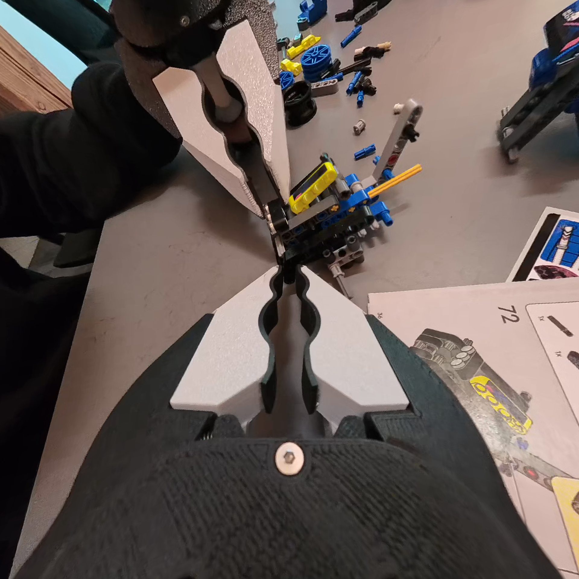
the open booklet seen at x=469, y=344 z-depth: 11.6 centimeters
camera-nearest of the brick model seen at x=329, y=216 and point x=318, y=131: The brick model seen at x=329, y=216
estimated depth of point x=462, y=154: 16.0 centimeters
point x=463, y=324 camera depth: 12.2 centimeters
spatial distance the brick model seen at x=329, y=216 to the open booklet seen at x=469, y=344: 9.6 centimeters
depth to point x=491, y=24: 19.0 centimeters
